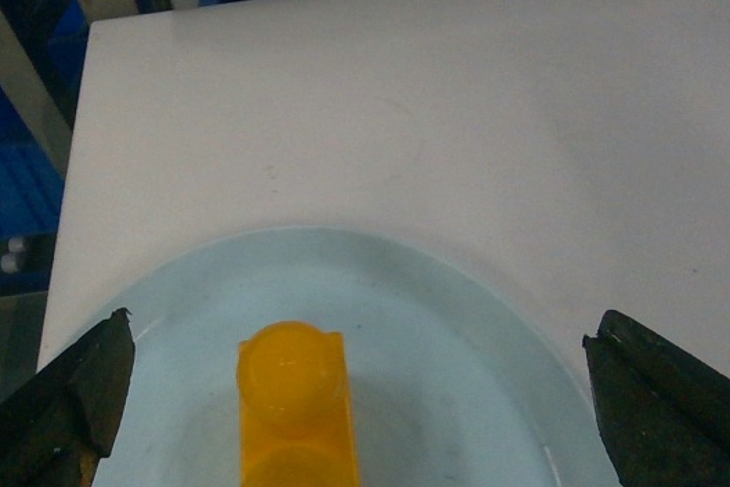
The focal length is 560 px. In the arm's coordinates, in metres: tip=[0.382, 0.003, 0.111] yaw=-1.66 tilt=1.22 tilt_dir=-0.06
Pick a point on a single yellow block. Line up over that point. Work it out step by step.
Single yellow block: pixel (295, 430)
Where the gripper would land: (361, 435)
Error right in the image ≈ -0.016 m
Error up in the image ≈ -0.001 m
Image right, in the arm's axes = (cos(yaw), sin(yaw)) = (cos(-1.66), sin(-1.66)) = (-0.089, -0.996)
Image up, in the arm's axes = (-sin(yaw), cos(yaw)) = (0.996, -0.089)
Move = error right × image right + error up × image up = -0.016 × (-0.089, -0.996) + (-0.001) × (0.996, -0.089) = (0.000, 0.016) m
Target = tip + move = (0.382, 0.003) + (0.000, 0.016) = (0.382, 0.019) m
Distance to move = √(0.000² + 0.016²) = 0.016 m
Lined up already (within 0.02 m)? 0.016 < 0.02, so yes
